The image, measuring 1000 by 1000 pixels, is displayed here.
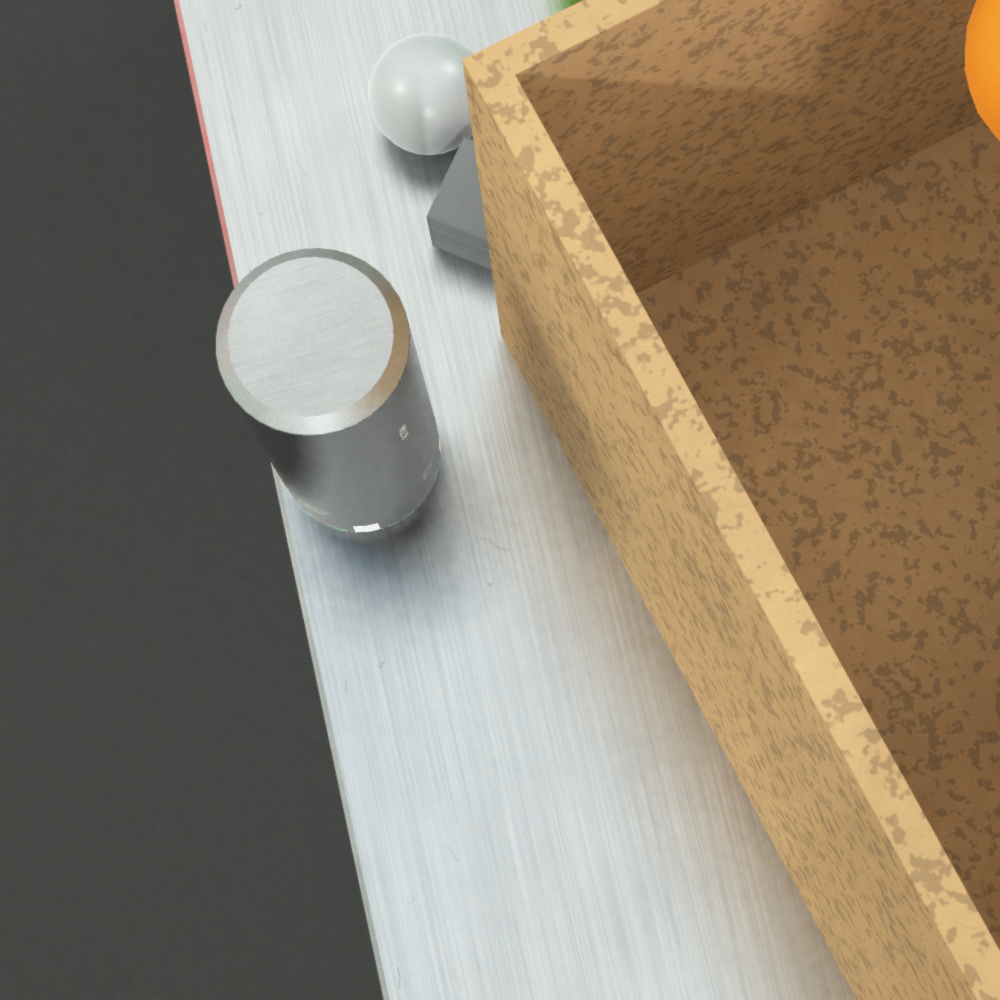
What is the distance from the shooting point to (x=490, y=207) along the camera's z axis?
607mm

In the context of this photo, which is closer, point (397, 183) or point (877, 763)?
point (877, 763)

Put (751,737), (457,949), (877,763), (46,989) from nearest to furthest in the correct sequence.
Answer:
(877,763) < (751,737) < (457,949) < (46,989)

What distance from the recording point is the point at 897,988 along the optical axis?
0.585 meters

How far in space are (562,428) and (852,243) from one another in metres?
0.122

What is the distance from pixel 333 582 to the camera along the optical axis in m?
0.724

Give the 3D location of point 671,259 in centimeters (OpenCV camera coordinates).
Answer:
(5.6, -7.8, 72.1)

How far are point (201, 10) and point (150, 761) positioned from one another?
2.539ft

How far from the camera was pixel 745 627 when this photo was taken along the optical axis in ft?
1.747

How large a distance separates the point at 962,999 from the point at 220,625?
102.2 cm

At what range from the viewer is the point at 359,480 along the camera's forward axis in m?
0.656

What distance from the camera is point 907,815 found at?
48.2 cm

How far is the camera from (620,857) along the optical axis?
70.0 cm

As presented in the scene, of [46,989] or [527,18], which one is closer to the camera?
[527,18]

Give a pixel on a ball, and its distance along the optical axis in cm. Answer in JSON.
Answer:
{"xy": [422, 94], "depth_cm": 71.9}

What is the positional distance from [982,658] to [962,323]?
0.111m

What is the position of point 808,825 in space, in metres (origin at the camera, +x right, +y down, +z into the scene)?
(0.083, 0.087, 0.598)

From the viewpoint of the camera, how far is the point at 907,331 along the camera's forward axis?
0.731m
